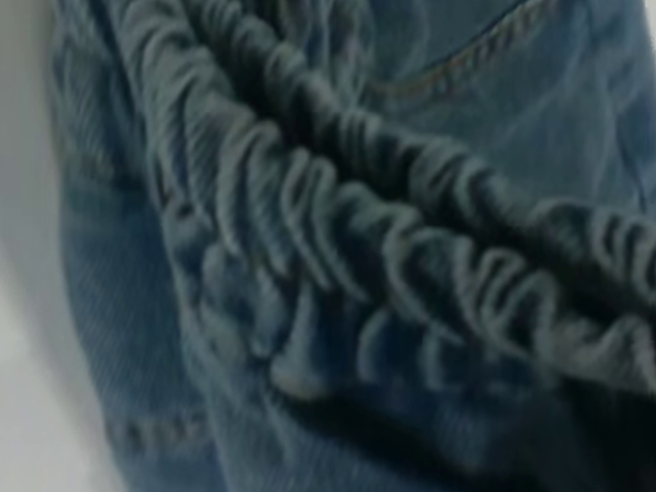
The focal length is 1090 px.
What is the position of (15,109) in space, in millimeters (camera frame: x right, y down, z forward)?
(-60, -26, 210)

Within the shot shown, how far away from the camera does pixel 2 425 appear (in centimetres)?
24.0

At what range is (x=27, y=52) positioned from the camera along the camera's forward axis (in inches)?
8.13

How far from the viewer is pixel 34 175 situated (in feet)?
0.718

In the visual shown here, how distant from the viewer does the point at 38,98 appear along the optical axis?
21.3cm

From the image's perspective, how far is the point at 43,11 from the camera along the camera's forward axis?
0.206 metres

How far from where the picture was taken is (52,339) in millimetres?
240

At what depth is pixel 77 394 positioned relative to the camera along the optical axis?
0.826 feet

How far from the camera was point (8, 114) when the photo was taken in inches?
8.23

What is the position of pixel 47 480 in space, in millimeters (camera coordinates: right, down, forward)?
(-65, 55, 257)
